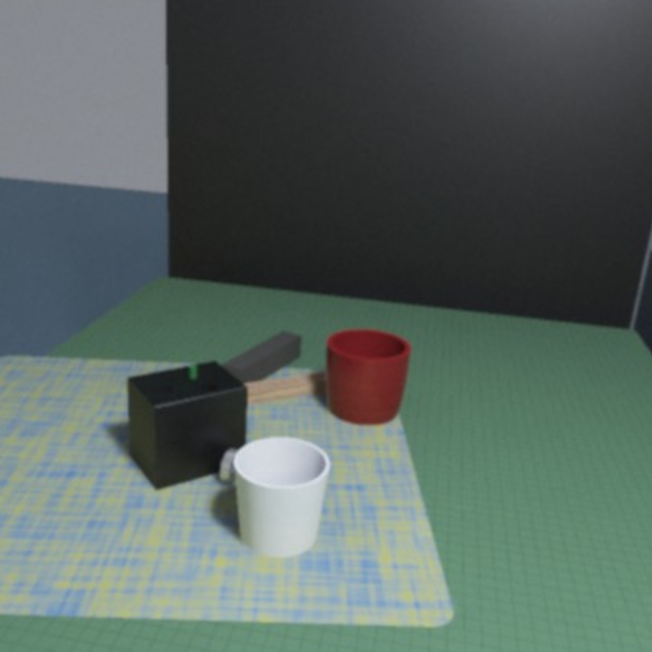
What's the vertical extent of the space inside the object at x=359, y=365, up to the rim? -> roughly 6.0 centimetres
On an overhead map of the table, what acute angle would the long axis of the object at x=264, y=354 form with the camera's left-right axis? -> roughly 62°
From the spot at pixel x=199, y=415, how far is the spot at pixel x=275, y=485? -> roughly 7.4 centimetres
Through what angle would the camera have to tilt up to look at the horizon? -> roughly 20°
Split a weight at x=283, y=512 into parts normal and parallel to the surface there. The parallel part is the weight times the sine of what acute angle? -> roughly 85°
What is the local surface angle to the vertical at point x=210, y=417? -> roughly 0°
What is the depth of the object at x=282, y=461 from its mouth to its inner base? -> roughly 5.0 centimetres
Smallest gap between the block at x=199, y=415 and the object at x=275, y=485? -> roughly 5.3 centimetres
